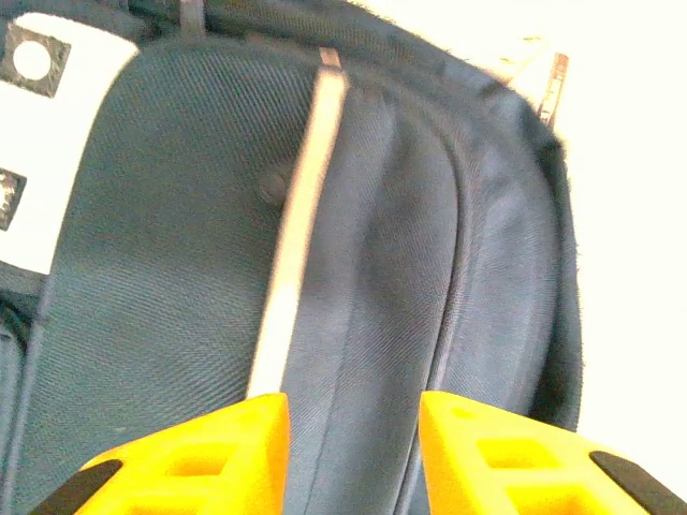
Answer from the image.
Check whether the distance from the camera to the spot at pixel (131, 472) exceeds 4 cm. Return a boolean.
True
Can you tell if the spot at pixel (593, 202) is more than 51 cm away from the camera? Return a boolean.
False
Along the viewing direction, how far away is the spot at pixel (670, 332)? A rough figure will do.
Around 33 cm.
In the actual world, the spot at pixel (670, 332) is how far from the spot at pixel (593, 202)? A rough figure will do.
Around 12 cm.
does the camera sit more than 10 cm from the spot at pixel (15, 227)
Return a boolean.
True
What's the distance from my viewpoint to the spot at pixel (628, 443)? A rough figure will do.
Around 32 cm.
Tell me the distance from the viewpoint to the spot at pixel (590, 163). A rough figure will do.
Around 32 cm.
